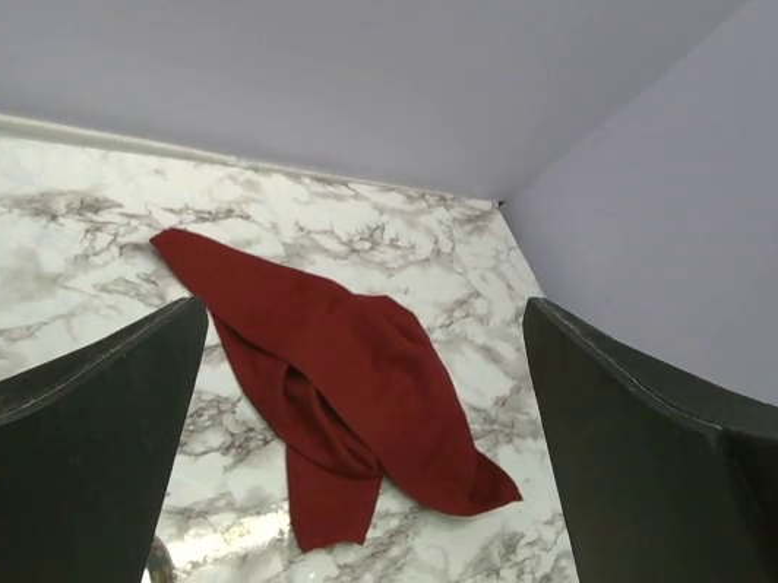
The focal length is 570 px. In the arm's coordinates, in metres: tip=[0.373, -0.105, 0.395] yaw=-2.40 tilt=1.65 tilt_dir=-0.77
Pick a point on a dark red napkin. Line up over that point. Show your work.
Dark red napkin: pixel (340, 367)
Spot straight below the gripper: below the picture
Offset right in the picture ≈ 0.185 m
Offset up in the picture ≈ 0.229 m
Picture right, in the arm's axes = (cos(yaw), sin(yaw)) = (cos(-2.40), sin(-2.40)) = (-0.737, -0.675)
Picture up, in the arm's axes = (-sin(yaw), cos(yaw)) = (0.675, -0.737)
Move = offset right × picture right + offset up × picture up = 0.185 × (-0.737, -0.675) + 0.229 × (0.675, -0.737) = (0.018, -0.294) m
Goal = tip + move = (0.373, -0.105) + (0.018, -0.294) = (0.391, -0.399) m
Length of the move = √(0.018² + (-0.294)²) = 0.295 m
Lined up before the move (within 0.02 m)? 0.295 ≥ 0.02, so no
